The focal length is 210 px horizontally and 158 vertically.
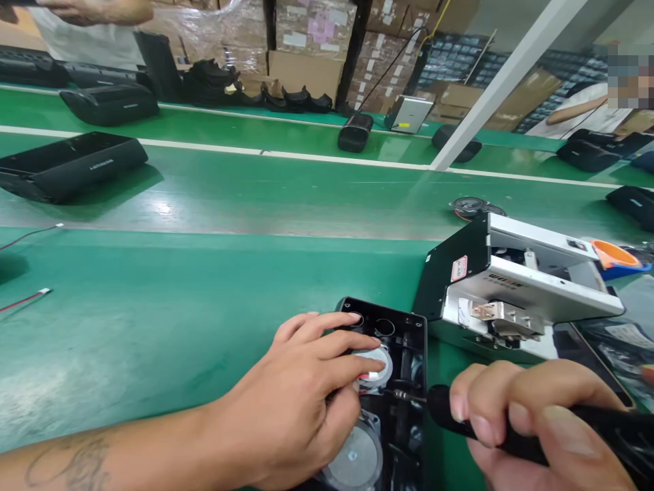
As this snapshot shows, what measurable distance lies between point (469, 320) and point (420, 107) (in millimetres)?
1073

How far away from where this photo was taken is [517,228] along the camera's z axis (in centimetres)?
26.5

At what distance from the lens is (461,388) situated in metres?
0.141

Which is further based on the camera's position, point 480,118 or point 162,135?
point 162,135

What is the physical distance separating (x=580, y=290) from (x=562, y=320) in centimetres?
6.1

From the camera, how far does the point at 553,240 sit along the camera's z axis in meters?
0.259

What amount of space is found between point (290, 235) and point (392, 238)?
197 millimetres

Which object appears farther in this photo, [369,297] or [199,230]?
[199,230]

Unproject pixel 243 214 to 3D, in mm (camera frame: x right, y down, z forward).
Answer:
(-163, -80, 411)

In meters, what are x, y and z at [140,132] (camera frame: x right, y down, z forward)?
(-0.622, -0.500, 0.691)

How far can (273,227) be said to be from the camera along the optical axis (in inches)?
15.56

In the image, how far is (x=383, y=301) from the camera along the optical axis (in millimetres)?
320

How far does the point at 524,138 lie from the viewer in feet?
5.351

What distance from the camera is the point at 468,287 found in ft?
0.877

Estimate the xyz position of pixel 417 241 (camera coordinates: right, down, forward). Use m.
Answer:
(0.179, -0.010, 0.430)

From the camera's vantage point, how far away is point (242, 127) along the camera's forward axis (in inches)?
35.44

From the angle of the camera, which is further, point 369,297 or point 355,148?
point 355,148

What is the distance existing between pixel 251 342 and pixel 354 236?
27.8 centimetres

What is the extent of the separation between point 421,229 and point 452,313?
272 mm

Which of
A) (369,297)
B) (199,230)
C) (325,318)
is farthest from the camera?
(199,230)

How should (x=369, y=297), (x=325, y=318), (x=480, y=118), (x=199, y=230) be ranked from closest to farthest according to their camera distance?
1. (x=325, y=318)
2. (x=369, y=297)
3. (x=199, y=230)
4. (x=480, y=118)

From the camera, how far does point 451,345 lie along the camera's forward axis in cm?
28.6

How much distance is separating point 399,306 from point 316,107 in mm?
1140
